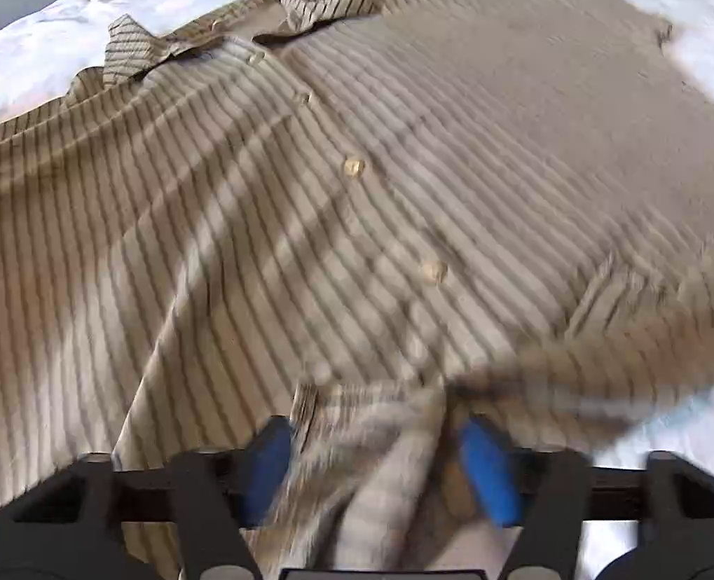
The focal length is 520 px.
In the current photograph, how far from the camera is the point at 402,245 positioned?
29.4 cm

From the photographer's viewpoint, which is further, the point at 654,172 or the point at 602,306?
the point at 654,172

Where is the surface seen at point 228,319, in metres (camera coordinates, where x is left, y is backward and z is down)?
(0.070, -0.276, 0.016)

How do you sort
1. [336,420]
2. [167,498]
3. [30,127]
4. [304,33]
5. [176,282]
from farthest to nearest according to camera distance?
[304,33]
[30,127]
[176,282]
[336,420]
[167,498]

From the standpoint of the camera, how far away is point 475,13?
0.489 m

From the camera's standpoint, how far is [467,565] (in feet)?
0.615

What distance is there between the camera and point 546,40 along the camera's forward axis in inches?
17.41

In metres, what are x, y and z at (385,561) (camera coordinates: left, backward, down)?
(-0.011, -0.189, 0.109)

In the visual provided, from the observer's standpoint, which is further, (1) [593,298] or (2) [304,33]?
(2) [304,33]

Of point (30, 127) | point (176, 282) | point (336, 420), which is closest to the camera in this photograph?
point (336, 420)

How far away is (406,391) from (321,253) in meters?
0.100

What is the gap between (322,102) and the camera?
0.395 meters

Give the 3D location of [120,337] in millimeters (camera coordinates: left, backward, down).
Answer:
(130, -265, 26)

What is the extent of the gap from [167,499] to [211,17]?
0.602 meters

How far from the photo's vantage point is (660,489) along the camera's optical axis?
72 millimetres

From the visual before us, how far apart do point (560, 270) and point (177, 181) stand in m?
0.261

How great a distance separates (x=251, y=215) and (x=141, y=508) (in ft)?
0.841

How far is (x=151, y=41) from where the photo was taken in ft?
1.517

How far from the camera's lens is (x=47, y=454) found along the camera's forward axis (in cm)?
22.8

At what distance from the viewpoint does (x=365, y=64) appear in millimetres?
432

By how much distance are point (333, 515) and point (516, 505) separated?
0.136 meters

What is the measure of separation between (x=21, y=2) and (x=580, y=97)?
1.775 meters

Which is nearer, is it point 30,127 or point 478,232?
point 478,232
